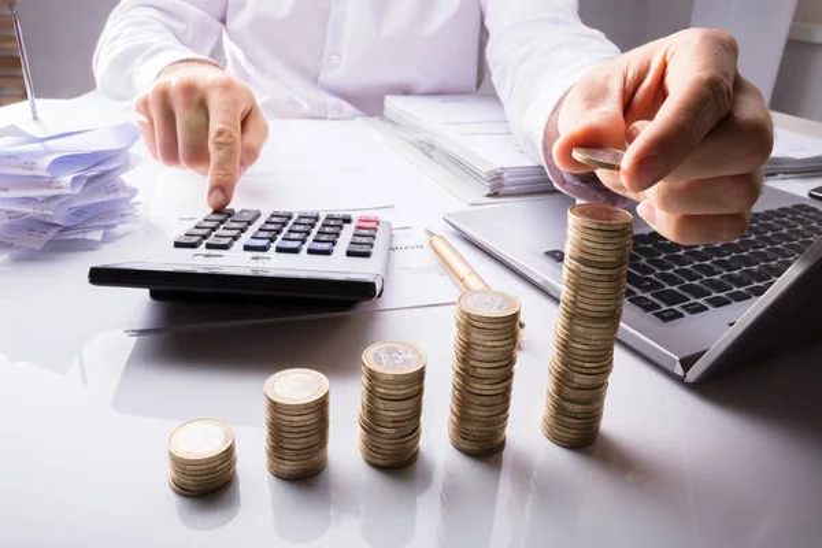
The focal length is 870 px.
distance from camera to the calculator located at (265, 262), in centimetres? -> 42
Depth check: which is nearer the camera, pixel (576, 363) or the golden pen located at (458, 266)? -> pixel (576, 363)
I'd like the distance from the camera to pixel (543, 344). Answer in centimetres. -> 41
